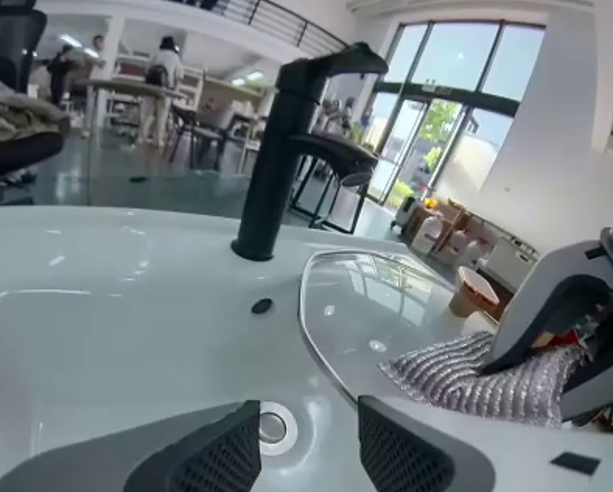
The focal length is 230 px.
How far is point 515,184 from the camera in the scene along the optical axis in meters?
2.552

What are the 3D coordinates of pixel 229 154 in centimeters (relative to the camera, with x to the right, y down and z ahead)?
(-102.9, -124.7, 305.6)

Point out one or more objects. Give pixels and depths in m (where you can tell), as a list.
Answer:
- cloth (486, 383): 0.075 m
- drain (269, 425)

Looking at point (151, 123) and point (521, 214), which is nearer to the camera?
point (521, 214)

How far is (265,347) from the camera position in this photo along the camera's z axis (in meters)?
0.147

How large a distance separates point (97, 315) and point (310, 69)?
22.8 centimetres

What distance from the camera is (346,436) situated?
11.1cm

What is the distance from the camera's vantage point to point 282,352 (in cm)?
14.9

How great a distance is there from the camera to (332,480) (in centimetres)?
8.8

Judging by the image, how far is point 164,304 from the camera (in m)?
0.145

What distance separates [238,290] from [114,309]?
9.3 cm

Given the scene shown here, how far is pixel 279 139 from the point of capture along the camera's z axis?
186 millimetres

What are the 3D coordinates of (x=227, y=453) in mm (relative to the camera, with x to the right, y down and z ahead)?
(-30, 75, 64)

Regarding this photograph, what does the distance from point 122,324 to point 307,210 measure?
2.086 meters

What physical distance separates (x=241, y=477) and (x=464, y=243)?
324.5cm

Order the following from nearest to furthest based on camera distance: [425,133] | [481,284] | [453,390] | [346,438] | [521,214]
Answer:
[453,390] < [346,438] < [481,284] < [521,214] < [425,133]

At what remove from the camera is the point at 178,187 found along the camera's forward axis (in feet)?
5.989

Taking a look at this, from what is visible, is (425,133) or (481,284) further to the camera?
(425,133)
